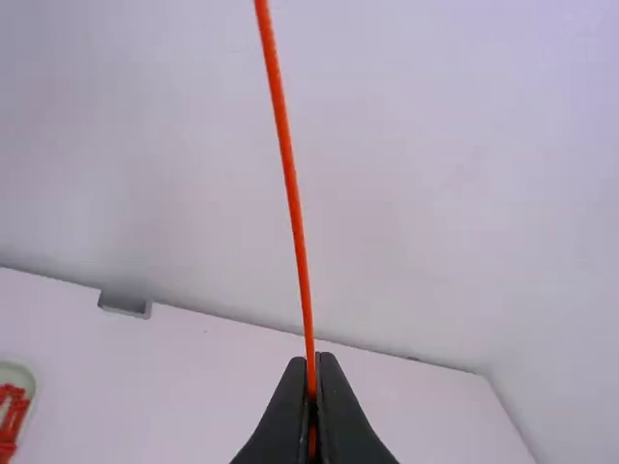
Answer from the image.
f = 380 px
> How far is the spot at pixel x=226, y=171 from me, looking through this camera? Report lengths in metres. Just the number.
0.460
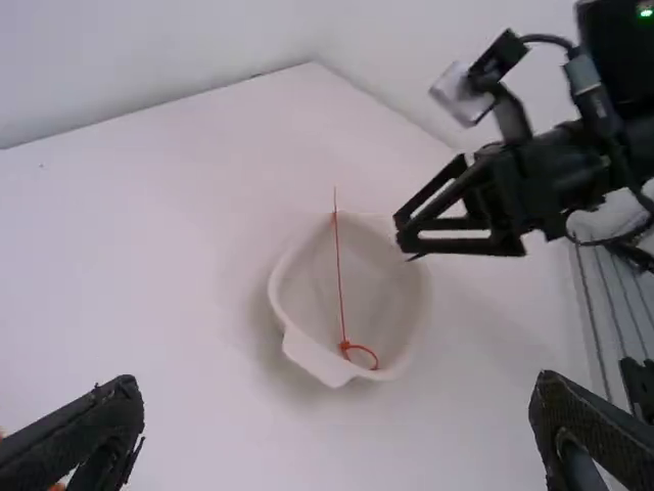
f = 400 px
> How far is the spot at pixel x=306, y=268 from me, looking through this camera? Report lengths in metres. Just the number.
0.424
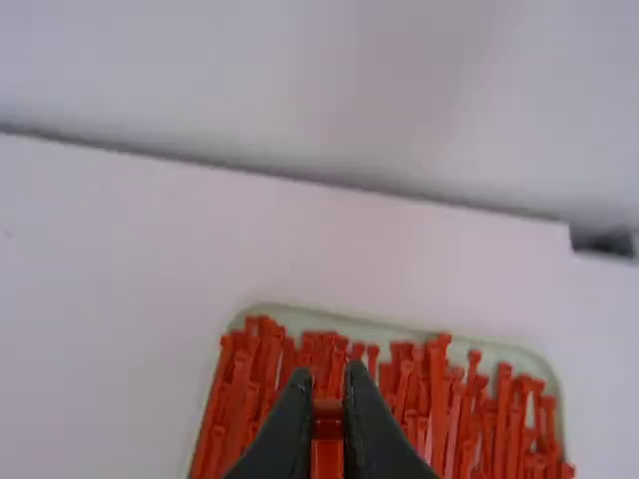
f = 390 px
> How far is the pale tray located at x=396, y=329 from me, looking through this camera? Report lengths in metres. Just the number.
0.318
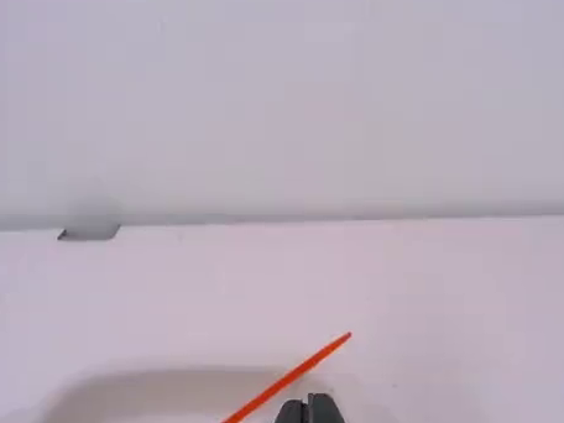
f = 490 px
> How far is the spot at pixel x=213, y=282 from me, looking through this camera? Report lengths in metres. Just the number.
0.477
